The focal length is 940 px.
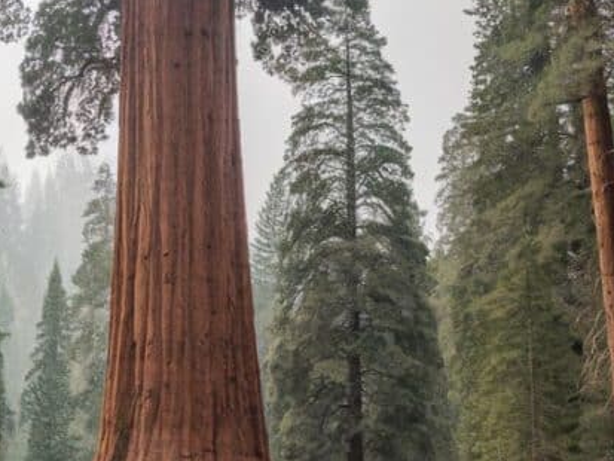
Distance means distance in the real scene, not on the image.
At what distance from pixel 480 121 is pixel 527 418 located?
623 centimetres

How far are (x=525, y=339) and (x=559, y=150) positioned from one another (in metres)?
4.07

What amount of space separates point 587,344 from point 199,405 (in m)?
5.17

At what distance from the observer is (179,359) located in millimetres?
12231

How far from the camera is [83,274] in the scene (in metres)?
37.4

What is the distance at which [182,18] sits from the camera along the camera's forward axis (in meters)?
13.6

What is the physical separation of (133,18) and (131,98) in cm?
131

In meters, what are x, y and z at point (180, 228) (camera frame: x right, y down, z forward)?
(-1.74, -0.03, 12.79)

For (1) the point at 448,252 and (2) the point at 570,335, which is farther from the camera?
(1) the point at 448,252

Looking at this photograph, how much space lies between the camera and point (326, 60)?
25.5 meters

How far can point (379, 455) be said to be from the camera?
80.2ft

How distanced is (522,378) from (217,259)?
929 cm

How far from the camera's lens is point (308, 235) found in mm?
25058

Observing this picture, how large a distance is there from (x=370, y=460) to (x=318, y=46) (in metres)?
11.3

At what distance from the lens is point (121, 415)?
12546 millimetres

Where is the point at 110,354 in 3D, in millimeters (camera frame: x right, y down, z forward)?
(-2776, 1754, 13144)

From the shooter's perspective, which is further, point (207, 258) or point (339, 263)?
point (339, 263)

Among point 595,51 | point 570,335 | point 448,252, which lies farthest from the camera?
point 448,252

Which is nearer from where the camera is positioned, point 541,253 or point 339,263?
point 541,253

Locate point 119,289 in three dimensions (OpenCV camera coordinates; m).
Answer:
(-2.68, 0.84, 13.27)

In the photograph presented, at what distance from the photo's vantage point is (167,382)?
1211 centimetres

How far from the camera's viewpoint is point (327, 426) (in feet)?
79.0

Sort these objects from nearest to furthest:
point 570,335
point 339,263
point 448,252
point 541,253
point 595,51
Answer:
point 595,51
point 541,253
point 570,335
point 339,263
point 448,252
